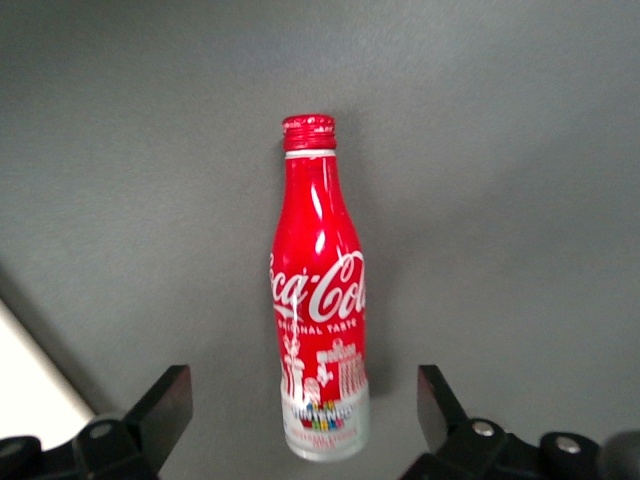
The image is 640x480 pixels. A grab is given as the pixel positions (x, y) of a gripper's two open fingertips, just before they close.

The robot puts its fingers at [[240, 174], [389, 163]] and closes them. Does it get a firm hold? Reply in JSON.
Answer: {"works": false, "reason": "off_balance"}

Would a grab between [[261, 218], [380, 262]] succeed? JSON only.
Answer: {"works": true}

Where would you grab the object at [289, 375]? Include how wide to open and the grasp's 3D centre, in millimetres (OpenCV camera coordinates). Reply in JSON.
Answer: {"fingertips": [[254, 289], [380, 281]], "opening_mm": 72, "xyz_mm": [-4, 26, 222]}

